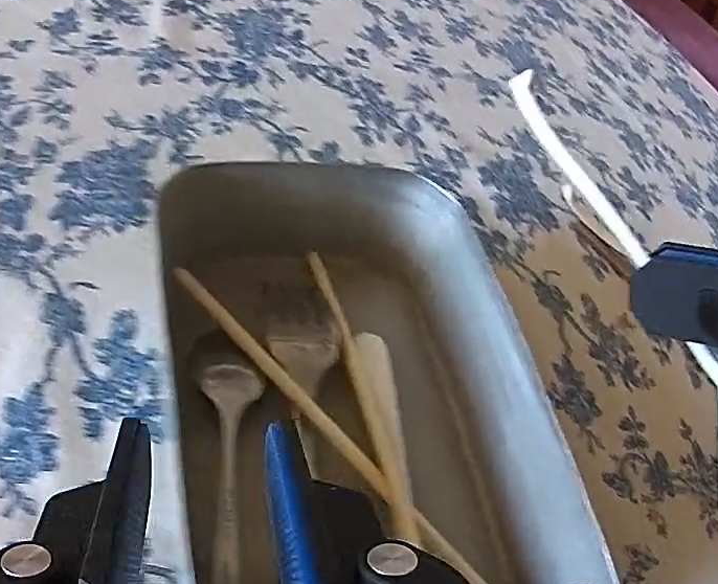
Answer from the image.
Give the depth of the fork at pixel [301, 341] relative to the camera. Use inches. 9.4 inches
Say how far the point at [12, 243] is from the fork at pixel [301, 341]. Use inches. 5.3 inches
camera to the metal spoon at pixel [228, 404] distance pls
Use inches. 8.4 inches
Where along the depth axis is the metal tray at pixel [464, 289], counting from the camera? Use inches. 10.1 inches
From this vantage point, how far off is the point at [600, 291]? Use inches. 13.4 inches
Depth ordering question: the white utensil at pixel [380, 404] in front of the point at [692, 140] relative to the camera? yep
